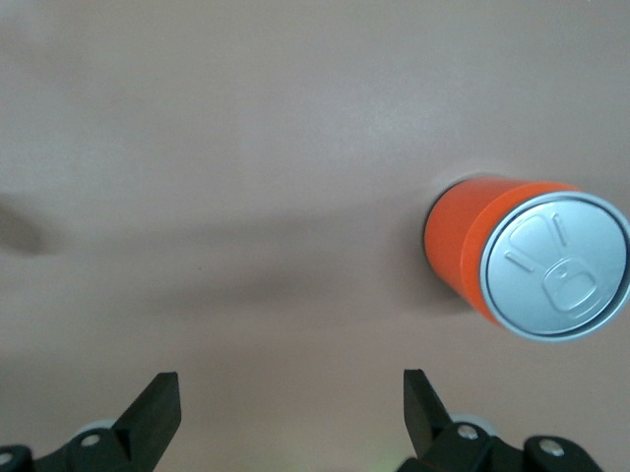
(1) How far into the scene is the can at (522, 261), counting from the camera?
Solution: It's about 15.7 inches away.
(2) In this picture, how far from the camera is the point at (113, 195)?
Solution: About 23.6 inches from the camera.
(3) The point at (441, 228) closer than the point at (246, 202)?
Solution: yep
